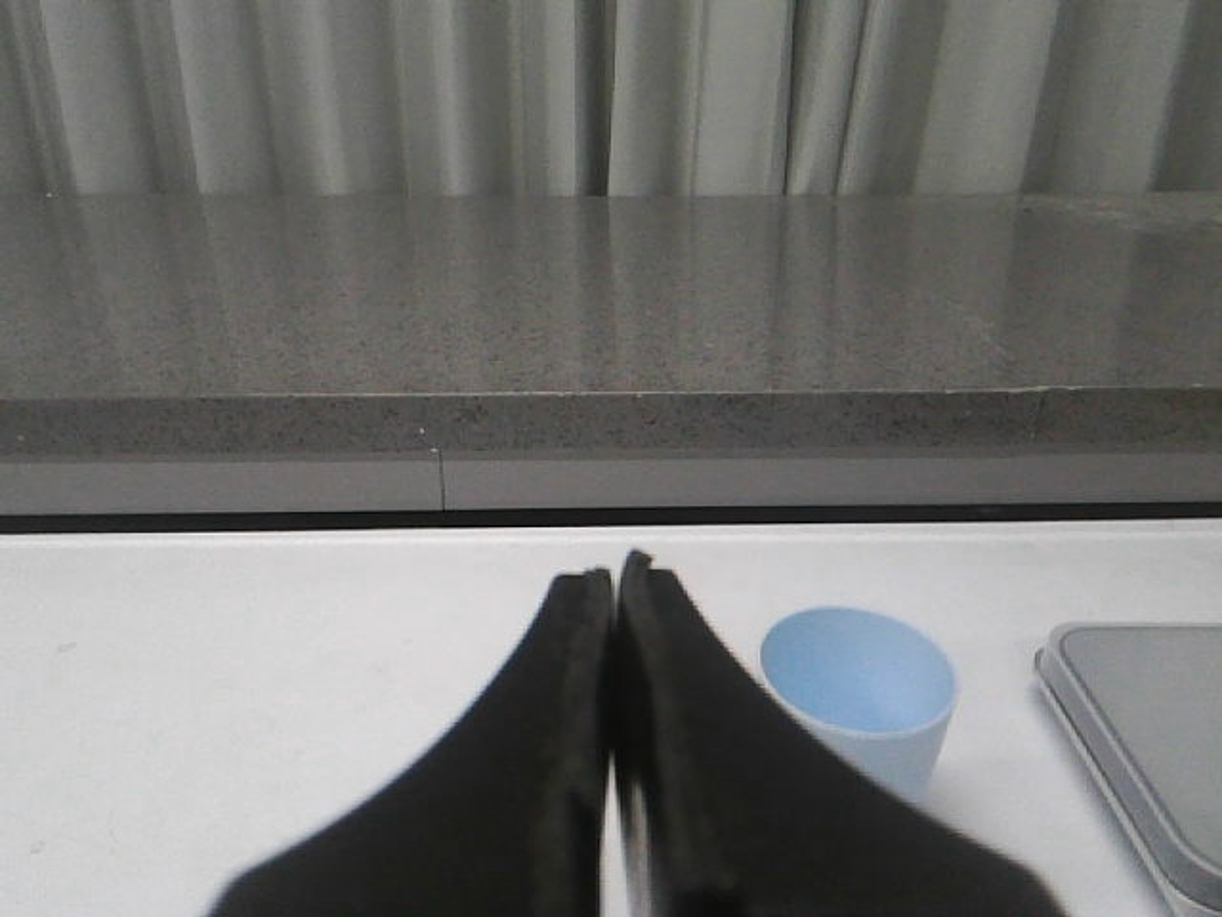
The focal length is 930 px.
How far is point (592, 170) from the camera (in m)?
1.20
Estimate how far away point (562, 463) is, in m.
0.61
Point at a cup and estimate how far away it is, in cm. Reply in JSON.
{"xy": [860, 677], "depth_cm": 40.6}
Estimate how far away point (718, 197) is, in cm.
116.3
